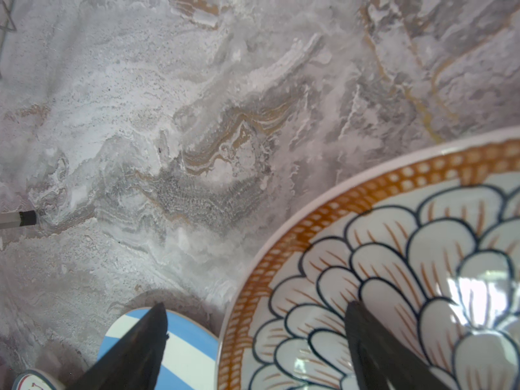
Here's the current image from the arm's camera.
> What translation of the gripper, in its own frame, lands the fingertips on the cream plate at (434,239)? Answer in millimeters. A rough figure will do. Digits only. Count right and up and forward as positive.
[+65, +37, +1]
> What translation of the gripper, in its own frame, lands the fingertips on the blue-and-white striped plate at (187,367)? Answer in millimeters. A rough figure will do. Digits only. Use signs: + is right and up and forward.
[-46, -83, +22]
